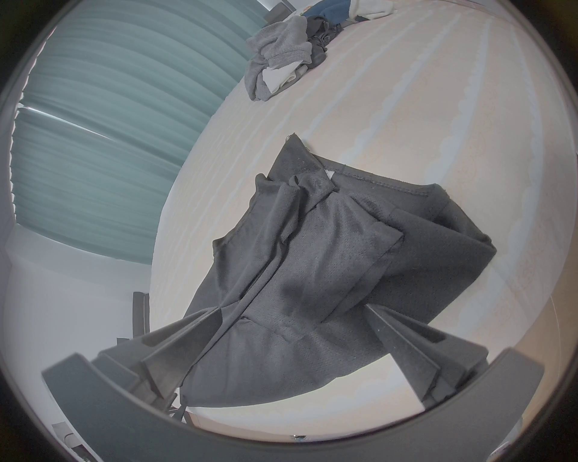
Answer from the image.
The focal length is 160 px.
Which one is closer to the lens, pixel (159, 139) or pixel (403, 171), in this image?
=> pixel (403, 171)
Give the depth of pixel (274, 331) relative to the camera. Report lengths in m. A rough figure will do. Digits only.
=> 0.12
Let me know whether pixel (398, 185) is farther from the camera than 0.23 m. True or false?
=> false
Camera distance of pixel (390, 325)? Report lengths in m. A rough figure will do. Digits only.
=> 0.06
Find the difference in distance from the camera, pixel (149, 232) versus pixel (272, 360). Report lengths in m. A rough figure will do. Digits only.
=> 1.48
